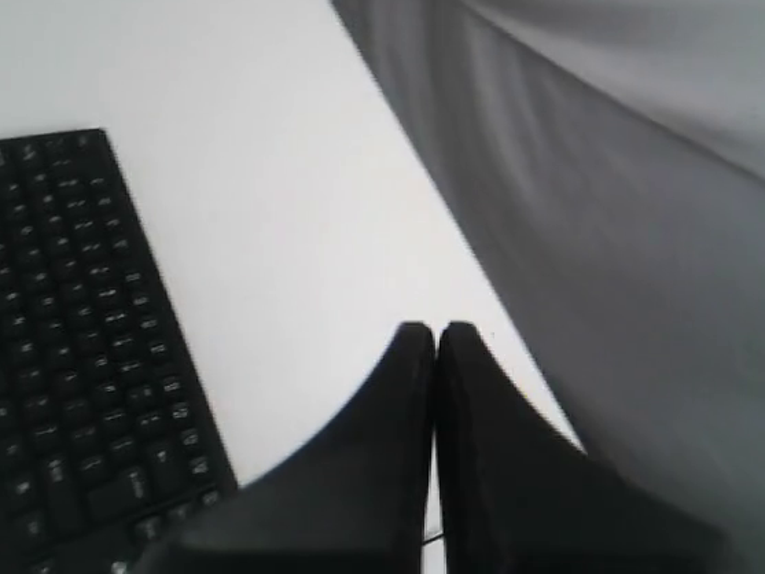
Relative to the end effector, the keyboard at 78,354 falls on the left.
Counting only the direction the gripper points, the keyboard at 78,354 is ahead of the jaw tips by 29.0 cm.
